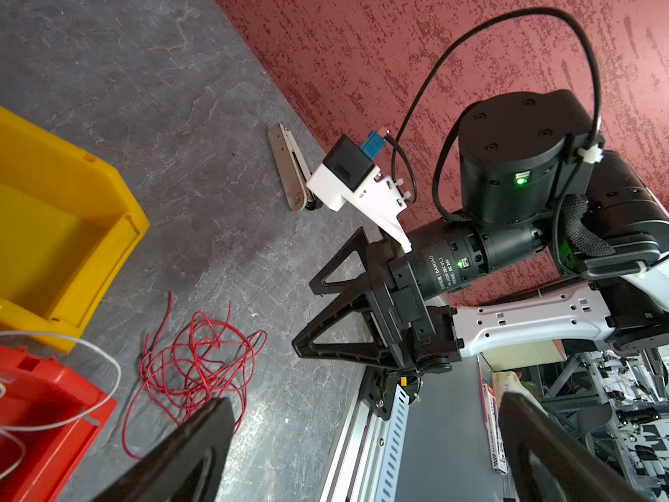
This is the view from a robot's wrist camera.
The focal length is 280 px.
- Please tell me the depth of the yellow bin at pixel (58, 224) as seen from the camera. In inches, please. Round it. Digits only.
= 10
- Tell me how much farther the gripper must advance to line up with the red plastic bin at pixel (47, 394). In inches, please. Round it. Digits only.
= 2
- lateral delta fingertips to the red plastic bin at pixel (47, 394)
In inches, please. Round it. Digits only. Use signs: + is right.
= -8
